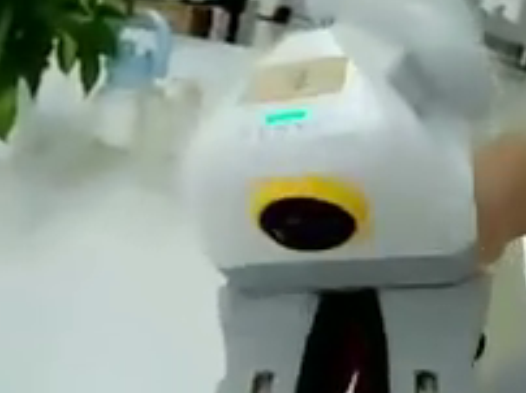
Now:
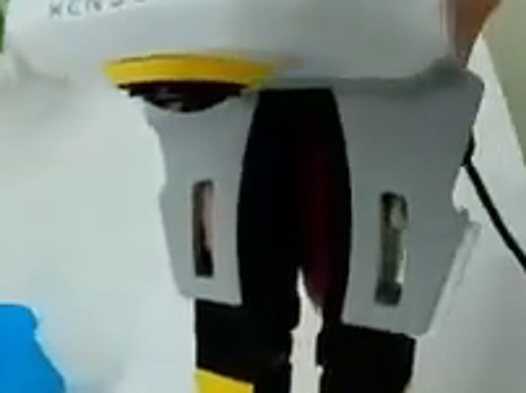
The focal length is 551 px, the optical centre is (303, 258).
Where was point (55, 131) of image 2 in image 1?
[28, 242]
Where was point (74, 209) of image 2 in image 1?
[23, 331]
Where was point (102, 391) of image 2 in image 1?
out of view
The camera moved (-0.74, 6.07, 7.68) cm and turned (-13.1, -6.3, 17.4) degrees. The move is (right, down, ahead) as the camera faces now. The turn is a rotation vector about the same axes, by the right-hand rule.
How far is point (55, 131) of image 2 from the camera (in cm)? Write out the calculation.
Same point in image 1: (28, 242)
Lens distortion: too large to triangulate
Depth by eye ≈ 47.9 cm
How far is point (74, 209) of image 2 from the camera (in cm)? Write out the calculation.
Same point in image 1: (23, 331)
Lens distortion: too large to triangulate
Depth by eye ≈ 38.2 cm
